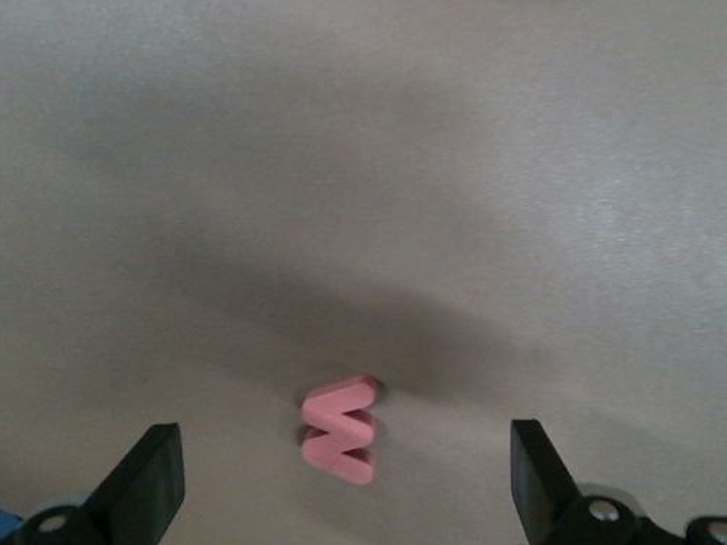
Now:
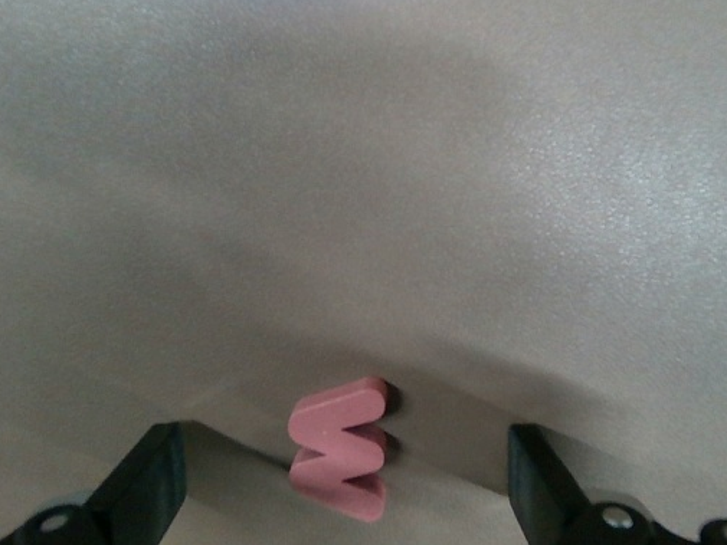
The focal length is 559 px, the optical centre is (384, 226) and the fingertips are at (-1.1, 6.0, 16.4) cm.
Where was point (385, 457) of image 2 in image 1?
[375, 435]
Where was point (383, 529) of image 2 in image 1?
[372, 489]
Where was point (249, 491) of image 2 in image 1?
[269, 460]
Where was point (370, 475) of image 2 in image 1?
[362, 449]
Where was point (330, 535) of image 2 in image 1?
[329, 494]
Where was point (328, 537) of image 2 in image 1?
[328, 495]
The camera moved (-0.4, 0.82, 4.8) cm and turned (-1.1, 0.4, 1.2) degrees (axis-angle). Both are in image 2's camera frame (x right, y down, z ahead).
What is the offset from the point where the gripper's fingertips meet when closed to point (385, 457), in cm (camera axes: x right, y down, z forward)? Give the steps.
Same point in image 1: (375, 435)
Lens distortion: small
With the camera's turn undone = (375, 435) rotated by (1.1, -0.4, -1.2) degrees = (375, 423)
Parallax in y = 423 - 457 = -34 px
Pixels from centre = 423 - 226 = 197 px
Depth = (focal length · move down - pixels from centre · move ahead) / parallax = (559 · 0.82 - 197 · 4.8) / (-34) = (458.38 - 945.6) / (-34) = -487.22 / (-34) = 14.3 cm
Right of the camera = (x - centre x) · depth / focal length = (385 - 384) · 14.3 / 559 = 0.0 cm
Down from the camera = (y - centre y) · depth / focal length = (457 - 226) · 14.3 / 559 = 5.9 cm
Offset = (right, down, depth) - fingertips = (0.0, 5.9, 14.3) - (-1.1, 6.0, 16.4) = (1.1, -0.1, -2.1) cm
Between the fingers? yes
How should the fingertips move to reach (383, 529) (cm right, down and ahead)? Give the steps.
Same point in image 1: (372, 489)
Lens distortion: small
With the camera's turn undone = (372, 489) rotated by (1.1, -0.4, -1.2) degrees = (374, 476)
Parallax in y = 476 - 529 = -53 px
Pixels from centre = 476 - 226 = 250 px
Depth = (focal length · move down - pixels from centre · move ahead) / parallax = (559 · 0.82 - 250 · 4.8) / (-53) = (458.38 - 1200) / (-53) = -741.62 / (-53) = 14.0 cm
Right of the camera = (x - centre x) · depth / focal length = (383 - 384) · 14.0 / 559 = 0.0 cm
Down from the camera = (y - centre y) · depth / focal length = (529 - 226) · 14.0 / 559 = 7.6 cm
Offset = (right, down, depth) - fingertips = (0.0, 7.6, 14.0) - (-1.1, 6.0, 16.4) = (1.1, 1.6, -2.4) cm
Between the fingers? maybe
